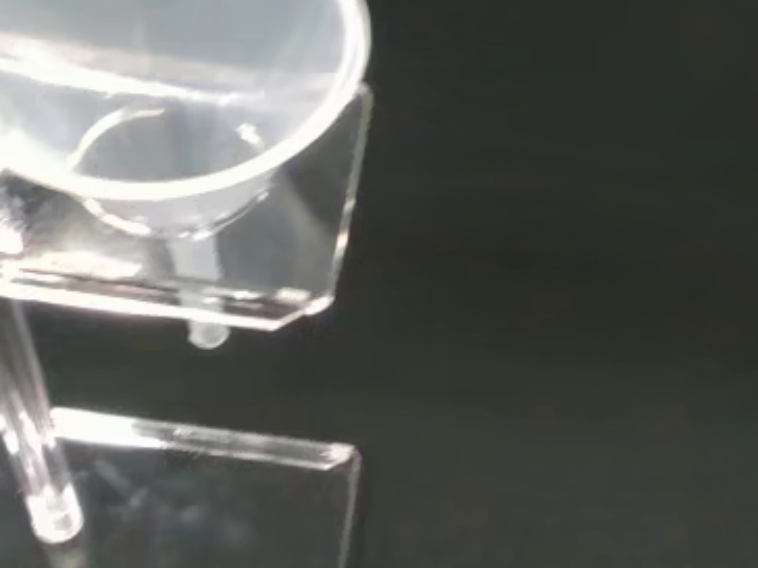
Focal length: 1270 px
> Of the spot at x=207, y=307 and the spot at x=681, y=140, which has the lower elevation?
The spot at x=681, y=140
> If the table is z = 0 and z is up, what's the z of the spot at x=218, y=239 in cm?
18.4 cm
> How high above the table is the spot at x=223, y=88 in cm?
19.1 cm
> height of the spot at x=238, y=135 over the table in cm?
18.9 cm
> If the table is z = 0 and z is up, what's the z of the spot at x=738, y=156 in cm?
0.0 cm
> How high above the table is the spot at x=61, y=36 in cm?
19.8 cm
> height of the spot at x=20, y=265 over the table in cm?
18.0 cm
